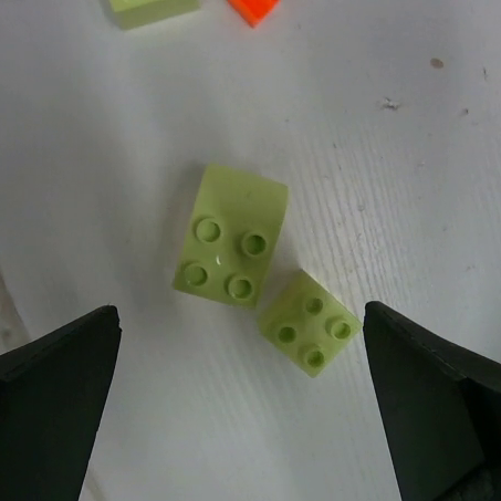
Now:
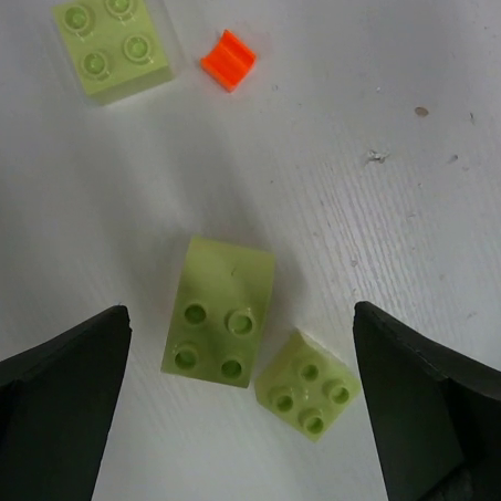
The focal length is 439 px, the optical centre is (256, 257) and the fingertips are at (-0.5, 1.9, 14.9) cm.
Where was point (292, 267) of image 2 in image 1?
[301, 206]
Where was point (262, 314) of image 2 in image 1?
[274, 238]
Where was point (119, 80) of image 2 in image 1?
[146, 0]
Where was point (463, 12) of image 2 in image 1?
out of view
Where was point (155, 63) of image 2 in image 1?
out of view
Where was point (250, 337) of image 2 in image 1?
[262, 257]
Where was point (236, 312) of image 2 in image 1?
[250, 232]
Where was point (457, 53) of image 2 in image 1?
[475, 8]
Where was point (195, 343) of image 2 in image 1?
[207, 261]
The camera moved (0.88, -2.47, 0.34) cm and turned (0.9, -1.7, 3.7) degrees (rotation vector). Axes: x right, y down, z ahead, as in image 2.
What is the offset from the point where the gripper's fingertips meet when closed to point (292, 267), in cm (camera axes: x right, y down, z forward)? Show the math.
In image 1: (301, 206)
Lens distortion: small
Corrected for the turn = (301, 206) rotated by (-0.9, 1.7, -3.7) degrees = (311, 210)
Parallax in y = 210 − 267 = -57 px
Pixels from centre = 210 − 257 = -47 px
Depth = (focal length × move down − pixels from centre × move ahead) ÷ parallax = (439 × (-2.47) − (-47) × 0.34) ÷ (-57) = (-1084.33 − (-15.98)) ÷ (-57) = -1068.35 ÷ (-57) = 18.7 cm
Right of the camera = (x − centre x) × depth ÷ focal length = (292 − 256) × 18.7 ÷ 439 = 1.5 cm
Down from the camera = (y − centre y) × depth ÷ focal length = (267 − 257) × 18.7 ÷ 439 = 0.4 cm
Offset = (right, down, depth) − fingertips = (1.5, 0.4, 18.7) − (-0.5, 1.9, 14.9) = (2.0, -1.5, 3.8) cm
Between the fingers? no
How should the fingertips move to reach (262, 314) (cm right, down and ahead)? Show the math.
In image 1: (274, 238)
Lens distortion: small
Corrected for the turn = (274, 238) rotated by (-0.9, 1.7, -3.7) degrees = (286, 243)
Parallax in y = 243 − 314 = -71 px
Pixels from centre = 243 − 257 = -14 px
Depth = (focal length × move down − pixels from centre × move ahead) ÷ parallax = (439 × (-2.47) − (-14) × 0.34) ÷ (-71) = (-1084.33 − (-4.76)) ÷ (-71) = -1079.57 ÷ (-71) = 15.2 cm
Right of the camera = (x − centre x) × depth ÷ focal length = (262 − 256) × 15.2 ÷ 439 = 0.2 cm
Down from the camera = (y − centre y) × depth ÷ focal length = (314 − 257) × 15.2 ÷ 439 = 2.0 cm
Offset = (right, down, depth) − fingertips = (0.2, 2.0, 15.2) − (-0.5, 1.9, 14.9) = (0.7, 0.1, 0.3) cm
Between the fingers? yes
